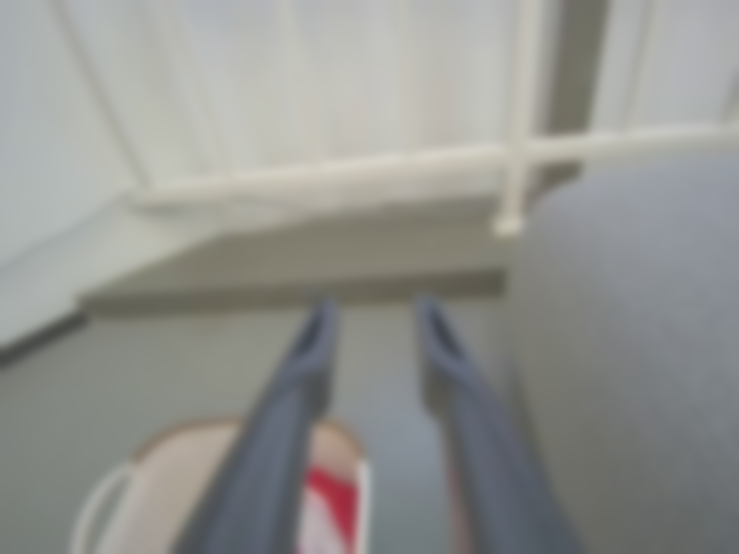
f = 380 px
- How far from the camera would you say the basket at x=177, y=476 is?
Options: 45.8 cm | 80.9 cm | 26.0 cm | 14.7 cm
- 45.8 cm
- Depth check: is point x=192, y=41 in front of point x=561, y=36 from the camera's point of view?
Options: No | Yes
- Yes
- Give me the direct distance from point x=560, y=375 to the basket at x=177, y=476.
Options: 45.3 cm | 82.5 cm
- 45.3 cm
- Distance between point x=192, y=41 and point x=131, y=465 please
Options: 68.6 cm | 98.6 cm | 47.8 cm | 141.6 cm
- 68.6 cm
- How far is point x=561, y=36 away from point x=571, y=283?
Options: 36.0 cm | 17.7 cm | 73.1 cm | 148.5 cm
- 73.1 cm
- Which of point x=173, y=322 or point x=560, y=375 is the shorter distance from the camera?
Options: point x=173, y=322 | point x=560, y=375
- point x=560, y=375
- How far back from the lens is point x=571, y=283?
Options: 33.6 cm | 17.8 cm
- 33.6 cm
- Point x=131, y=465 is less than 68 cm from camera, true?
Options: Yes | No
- Yes
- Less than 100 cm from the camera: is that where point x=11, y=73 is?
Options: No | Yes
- Yes
